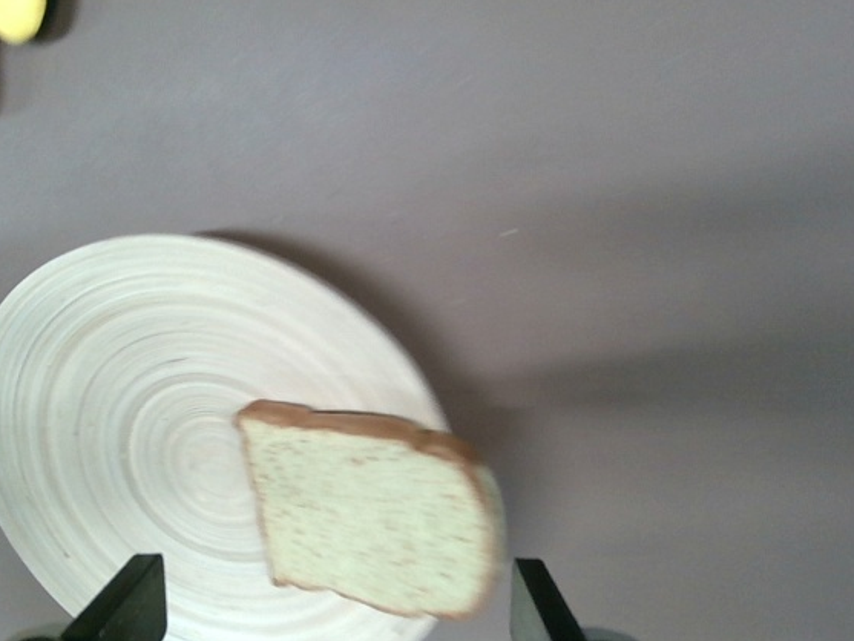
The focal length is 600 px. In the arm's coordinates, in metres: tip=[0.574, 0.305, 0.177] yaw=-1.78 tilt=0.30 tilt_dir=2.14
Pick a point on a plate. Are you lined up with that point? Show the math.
Plate: at (105, 385)
Going straight down, the gripper lands at: (415, 393)
Offset right in the image ≈ -0.191 m
Offset up in the image ≈ -0.018 m
Image right, in the arm's axes = (cos(yaw), sin(yaw)) = (cos(-1.78), sin(-1.78)) = (-0.208, -0.978)
Image up, in the arm's axes = (-sin(yaw), cos(yaw)) = (0.978, -0.208)
Move = offset right × image right + offset up × image up = -0.191 × (-0.208, -0.978) + (-0.018) × (0.978, -0.208) = (0.022, 0.191) m
Goal = tip + move = (0.574, 0.305) + (0.022, 0.191) = (0.596, 0.496) m
Length of the move = √(0.022² + 0.191²) = 0.192 m
Lined up (within 0.02 m)? 0.192 ≥ 0.02, so no
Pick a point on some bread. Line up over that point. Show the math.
Bread: at (371, 512)
Going straight down, the gripper lands at: (415, 393)
Offset right in the image ≈ -0.019 m
Offset up in the image ≈ -0.058 m
Image right, in the arm's axes = (cos(yaw), sin(yaw)) = (cos(-1.78), sin(-1.78)) = (-0.208, -0.978)
Image up, in the arm's axes = (-sin(yaw), cos(yaw)) = (0.978, -0.208)
Move = offset right × image right + offset up × image up = -0.019 × (-0.208, -0.978) + (-0.058) × (0.978, -0.208) = (-0.053, 0.031) m
Goal = tip + move = (0.574, 0.305) + (-0.053, 0.031) = (0.521, 0.336) m
Length of the move = √((-0.053)² + 0.031²) = 0.061 m
Already lined up (within 0.02 m)? 0.061 ≥ 0.02, so no
